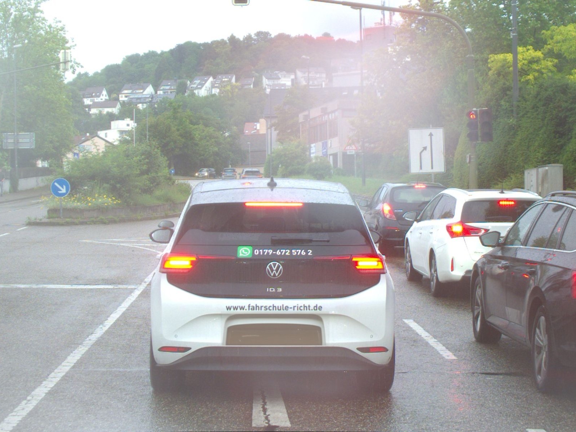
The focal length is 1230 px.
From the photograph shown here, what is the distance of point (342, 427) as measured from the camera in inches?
321

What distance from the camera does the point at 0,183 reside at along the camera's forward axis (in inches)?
2957

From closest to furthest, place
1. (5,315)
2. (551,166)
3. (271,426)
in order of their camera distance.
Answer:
(271,426) < (5,315) < (551,166)

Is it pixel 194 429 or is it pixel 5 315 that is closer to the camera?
pixel 194 429

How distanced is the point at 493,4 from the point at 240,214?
157 ft

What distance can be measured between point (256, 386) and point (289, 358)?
0.33 metres

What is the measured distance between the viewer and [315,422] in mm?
8201

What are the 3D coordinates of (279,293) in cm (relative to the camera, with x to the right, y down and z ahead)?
(-6, 52, 830)

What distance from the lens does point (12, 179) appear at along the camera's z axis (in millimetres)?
75328

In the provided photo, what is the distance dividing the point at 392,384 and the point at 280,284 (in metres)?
1.03

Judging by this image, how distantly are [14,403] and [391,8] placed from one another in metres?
24.8

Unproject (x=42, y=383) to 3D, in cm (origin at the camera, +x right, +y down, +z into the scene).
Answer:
(-185, 126, 929)

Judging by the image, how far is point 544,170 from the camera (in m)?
30.9

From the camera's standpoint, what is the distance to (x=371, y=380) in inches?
333

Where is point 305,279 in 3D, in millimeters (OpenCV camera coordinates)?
(120, 428, 8339)

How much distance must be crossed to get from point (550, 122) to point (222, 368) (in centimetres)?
2536

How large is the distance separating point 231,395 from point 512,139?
90.8 ft

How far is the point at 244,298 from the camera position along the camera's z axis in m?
8.31

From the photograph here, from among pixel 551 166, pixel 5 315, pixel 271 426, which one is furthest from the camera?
pixel 551 166

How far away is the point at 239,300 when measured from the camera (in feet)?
27.4

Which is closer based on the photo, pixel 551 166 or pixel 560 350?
pixel 560 350

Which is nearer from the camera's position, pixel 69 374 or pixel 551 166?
pixel 69 374

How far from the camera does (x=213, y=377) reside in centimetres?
831
